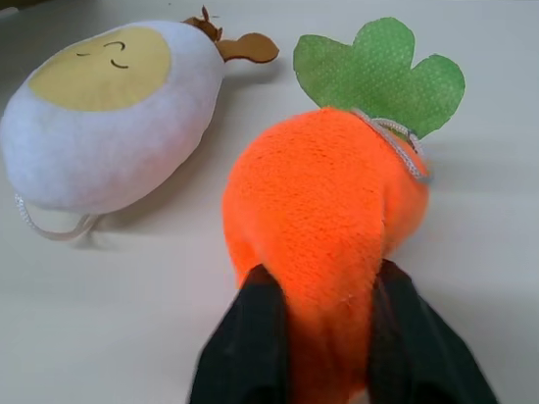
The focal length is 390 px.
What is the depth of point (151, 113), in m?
0.136
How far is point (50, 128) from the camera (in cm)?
12.4
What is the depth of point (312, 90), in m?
0.121
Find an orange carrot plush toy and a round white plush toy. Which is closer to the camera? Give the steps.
Orange carrot plush toy: pixel (326, 192), depth ~ 8.2 cm
Round white plush toy: pixel (113, 113), depth ~ 13.0 cm
Comparison: 8.2 < 13.0
Answer: orange carrot plush toy
